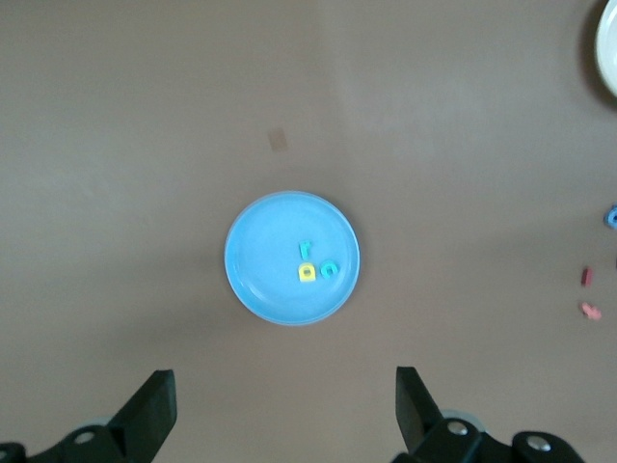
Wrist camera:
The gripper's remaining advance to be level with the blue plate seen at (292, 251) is 402 millimetres.
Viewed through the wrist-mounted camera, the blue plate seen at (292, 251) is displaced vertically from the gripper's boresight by 4 millimetres up.
